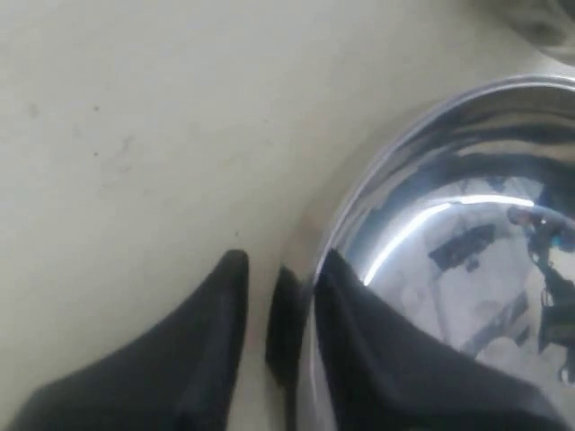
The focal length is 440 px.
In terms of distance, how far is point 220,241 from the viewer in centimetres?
14.8

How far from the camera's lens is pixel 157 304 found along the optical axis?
142 millimetres

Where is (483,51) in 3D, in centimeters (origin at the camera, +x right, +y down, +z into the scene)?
(7.9, -5.8, 17.9)

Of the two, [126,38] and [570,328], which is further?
[570,328]

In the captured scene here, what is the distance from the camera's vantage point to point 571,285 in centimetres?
16.9

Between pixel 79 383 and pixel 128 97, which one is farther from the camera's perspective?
pixel 128 97

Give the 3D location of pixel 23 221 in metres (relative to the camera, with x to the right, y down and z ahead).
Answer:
(-0.078, 0.008, 0.133)

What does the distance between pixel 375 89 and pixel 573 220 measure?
9.2cm

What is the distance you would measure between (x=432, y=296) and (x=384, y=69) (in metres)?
0.085

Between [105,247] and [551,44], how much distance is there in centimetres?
18.6

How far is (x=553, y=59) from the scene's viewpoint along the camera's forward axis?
188 millimetres

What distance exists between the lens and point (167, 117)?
0.476ft

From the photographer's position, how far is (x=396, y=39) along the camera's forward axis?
0.169 meters

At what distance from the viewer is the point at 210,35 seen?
15.0 cm

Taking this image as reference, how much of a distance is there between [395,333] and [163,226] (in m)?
0.088

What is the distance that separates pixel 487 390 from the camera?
0.062 meters

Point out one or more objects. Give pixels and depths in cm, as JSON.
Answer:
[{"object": "bowl", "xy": [467, 225], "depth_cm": 16.2}]

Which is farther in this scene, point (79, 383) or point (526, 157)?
point (526, 157)
